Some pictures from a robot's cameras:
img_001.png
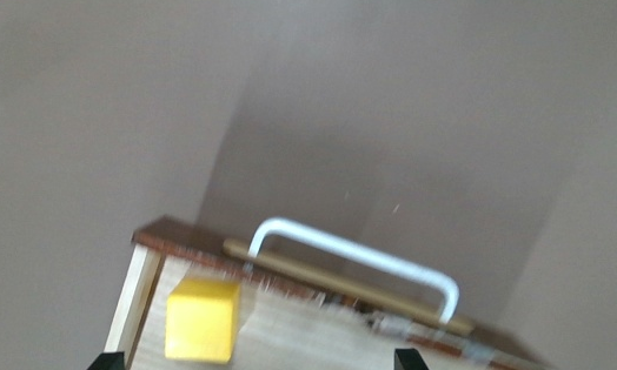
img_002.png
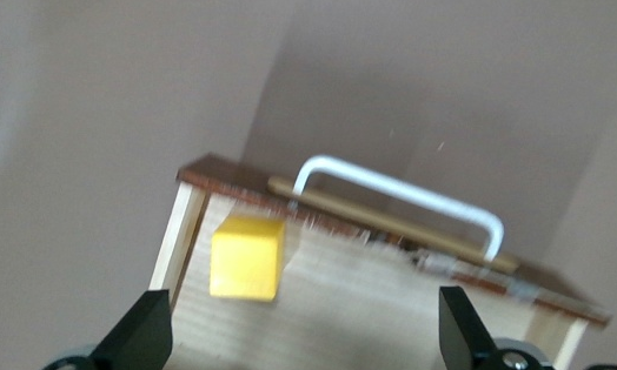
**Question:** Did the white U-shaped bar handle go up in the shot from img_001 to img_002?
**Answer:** yes

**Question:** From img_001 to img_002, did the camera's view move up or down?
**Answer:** down

